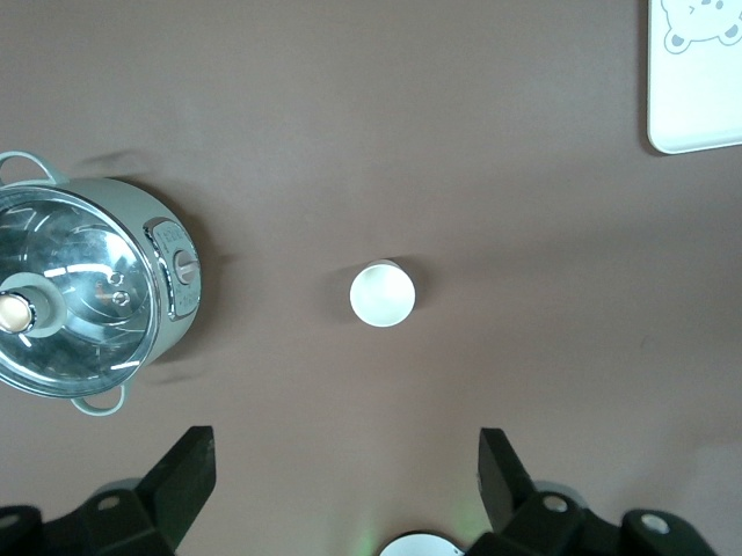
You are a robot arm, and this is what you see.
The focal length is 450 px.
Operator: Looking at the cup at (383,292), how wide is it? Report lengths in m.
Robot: 0.075 m, roughly.
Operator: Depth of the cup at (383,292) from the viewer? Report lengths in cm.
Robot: It's roughly 52.8 cm from the lens.
